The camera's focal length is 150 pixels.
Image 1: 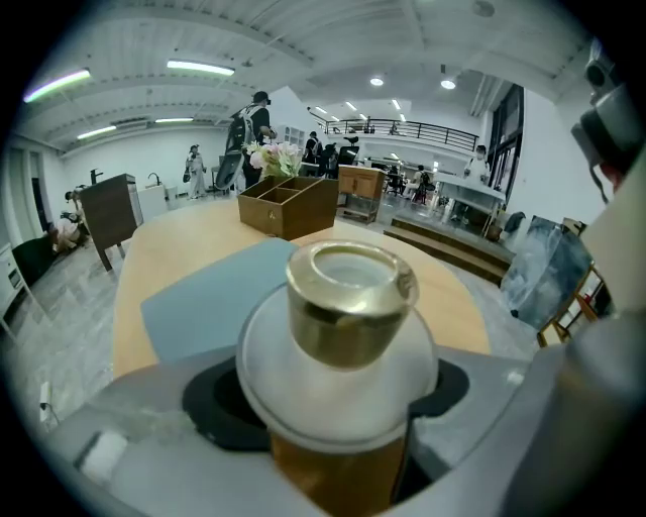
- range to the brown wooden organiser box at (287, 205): 23.7 cm
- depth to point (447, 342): 12.0 cm
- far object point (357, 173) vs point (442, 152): point (442, 152)
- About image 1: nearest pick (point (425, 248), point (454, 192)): point (425, 248)
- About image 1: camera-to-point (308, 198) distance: 26.8 cm
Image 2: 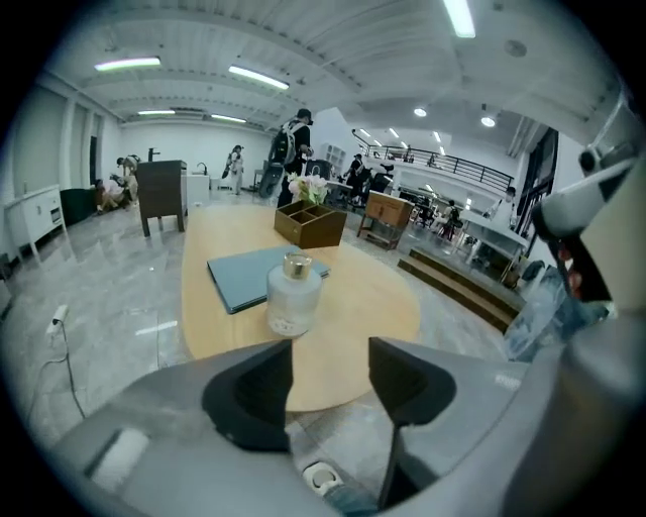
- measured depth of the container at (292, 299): 15.6 cm
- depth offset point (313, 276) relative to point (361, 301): -10.3 cm
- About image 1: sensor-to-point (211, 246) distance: 23.2 cm
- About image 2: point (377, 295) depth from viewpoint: 30.7 cm
